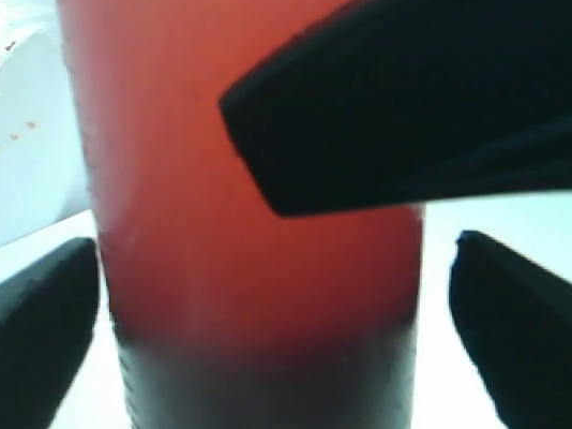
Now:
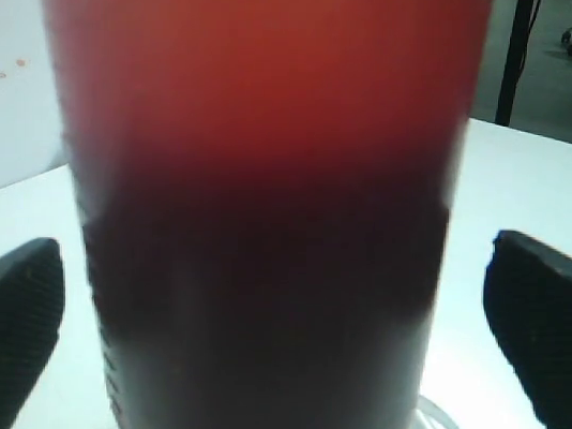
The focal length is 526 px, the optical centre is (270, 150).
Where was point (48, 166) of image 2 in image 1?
[58, 217]
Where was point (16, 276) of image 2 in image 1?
on the gripper
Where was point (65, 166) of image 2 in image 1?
[73, 218]
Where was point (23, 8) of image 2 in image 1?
[33, 75]
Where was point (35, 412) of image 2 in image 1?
out of view
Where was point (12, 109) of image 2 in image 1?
[23, 168]
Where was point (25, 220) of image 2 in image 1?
hidden
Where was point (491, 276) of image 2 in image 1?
on the gripper
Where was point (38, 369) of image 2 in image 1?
on the gripper
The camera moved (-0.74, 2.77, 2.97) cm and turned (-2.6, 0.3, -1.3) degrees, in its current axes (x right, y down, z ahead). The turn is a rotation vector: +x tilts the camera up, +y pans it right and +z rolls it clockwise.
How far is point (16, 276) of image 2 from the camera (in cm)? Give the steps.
In image 1: it moves with the camera, so can't triangulate
Depth by eye: about 10.0 cm
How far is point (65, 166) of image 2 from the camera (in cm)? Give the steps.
In image 1: (73, 218)
Lens distortion: small
Corrected for the turn = (73, 218) rotated by (2.6, -0.3, 1.3) degrees = (70, 189)
Shift in y = 189 - 166 = 23 px
Pixels from centre = 189 - 150 = 39 px
Depth = (focal length * move down - pixels from centre * move ahead) / shift = (526 * 2.77 - 39 * 2.97) / 23 = (1457.02 - 115.83) / 23 = 1341.19 / 23 = 58.3 cm
